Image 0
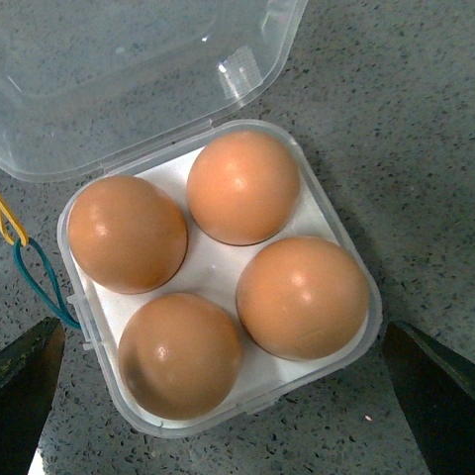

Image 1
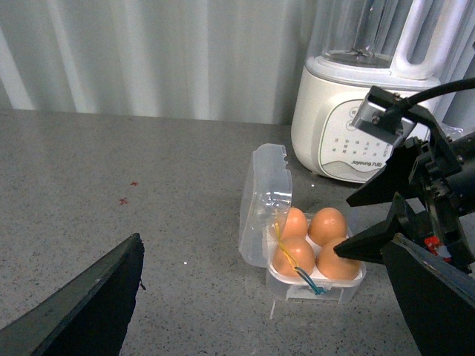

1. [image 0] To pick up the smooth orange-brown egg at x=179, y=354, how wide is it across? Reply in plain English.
To fit around the smooth orange-brown egg at x=179, y=354, the fingers should spread 1.6 inches.
